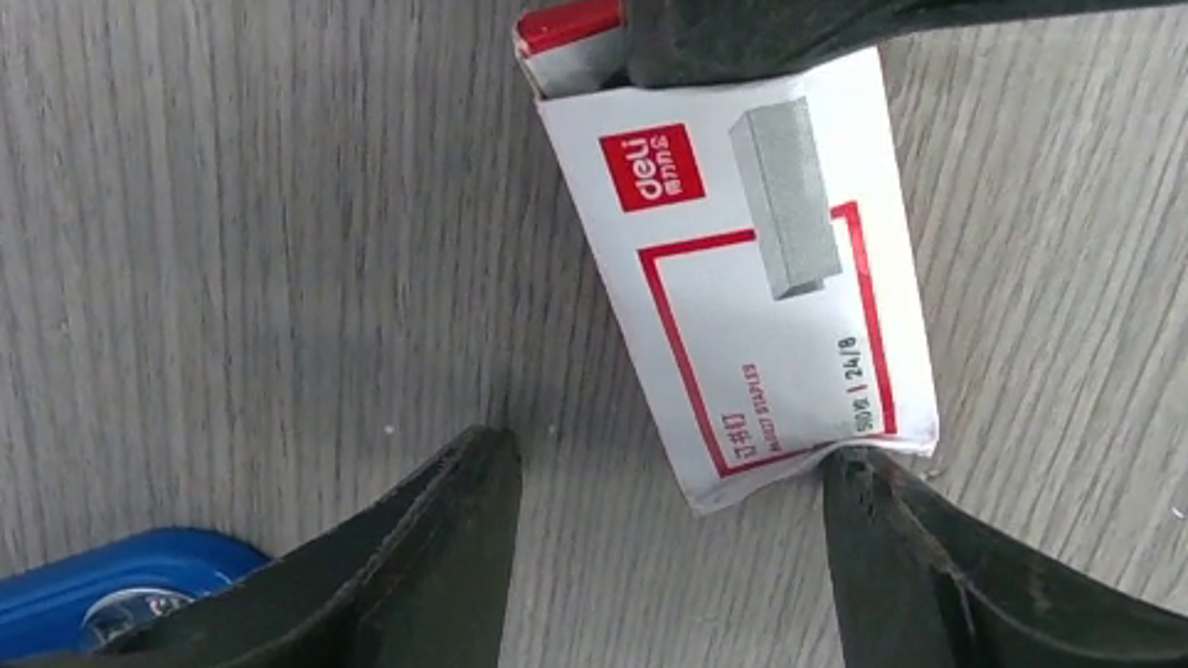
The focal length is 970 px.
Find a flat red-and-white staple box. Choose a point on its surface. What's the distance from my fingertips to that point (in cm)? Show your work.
Where the fingertips would meet: pixel (665, 447), depth: about 14.9 cm
Flat red-and-white staple box: pixel (760, 260), depth: about 11.8 cm
Forward = object depth - fingertip depth = 11.8 - 14.9 = -3.1 cm
Right of the fingertips: about 1.2 cm
Down from the fingertips: about -2.7 cm
Straight-line distance = sqrt(forward^2 + right^2 + down^2) = sqrt((-3.1)^2 + 1.2^2 + (-2.7)^2) = 4.3 cm
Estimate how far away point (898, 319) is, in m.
0.126
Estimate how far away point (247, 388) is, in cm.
15.0
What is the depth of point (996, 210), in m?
0.134
